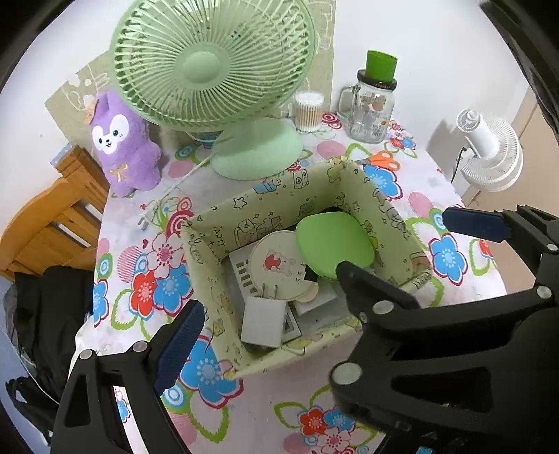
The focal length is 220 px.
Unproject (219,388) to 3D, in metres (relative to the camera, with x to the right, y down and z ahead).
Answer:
(-0.075, 0.174, 0.208)

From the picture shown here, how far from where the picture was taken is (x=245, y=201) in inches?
8.07

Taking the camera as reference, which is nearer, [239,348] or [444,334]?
[444,334]

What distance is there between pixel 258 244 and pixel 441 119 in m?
0.78

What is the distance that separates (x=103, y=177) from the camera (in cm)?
35.7

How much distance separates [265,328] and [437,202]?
34.8 cm

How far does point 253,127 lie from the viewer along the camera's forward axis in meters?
0.32

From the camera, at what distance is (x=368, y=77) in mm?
255

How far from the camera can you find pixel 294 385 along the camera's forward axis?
0.683 ft

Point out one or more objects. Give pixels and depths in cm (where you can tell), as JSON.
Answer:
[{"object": "case", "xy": [333, 247], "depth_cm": 20.8}, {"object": "box", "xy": [223, 223], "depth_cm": 21.2}, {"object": "white plug adapter", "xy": [262, 325], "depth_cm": 19.0}, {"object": "coaster", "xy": [279, 269], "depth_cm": 21.9}, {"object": "wooden chair", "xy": [52, 223]}]

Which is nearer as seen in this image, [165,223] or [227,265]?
[227,265]

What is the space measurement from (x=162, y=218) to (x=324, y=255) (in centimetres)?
27.6

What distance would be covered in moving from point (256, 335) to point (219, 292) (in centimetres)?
5.5

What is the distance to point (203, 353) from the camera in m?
0.23

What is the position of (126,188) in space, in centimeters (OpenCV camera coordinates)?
(-30.5, -10.8, 33.1)

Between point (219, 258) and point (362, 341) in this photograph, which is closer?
point (362, 341)

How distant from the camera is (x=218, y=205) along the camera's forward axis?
200 mm

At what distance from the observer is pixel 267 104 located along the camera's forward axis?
0.21 m
